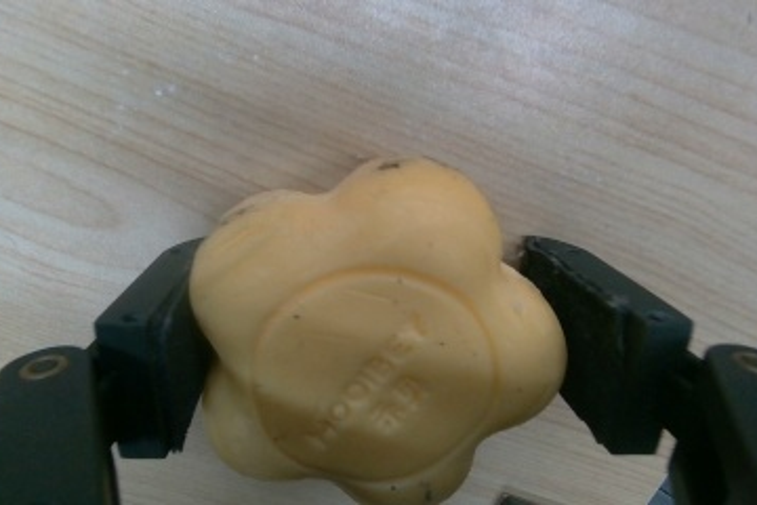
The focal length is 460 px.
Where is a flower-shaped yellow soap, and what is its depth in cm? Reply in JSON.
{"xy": [385, 337], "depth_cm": 6.0}
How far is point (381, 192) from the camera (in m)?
0.06
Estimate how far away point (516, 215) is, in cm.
9.7
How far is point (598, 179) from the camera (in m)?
0.09
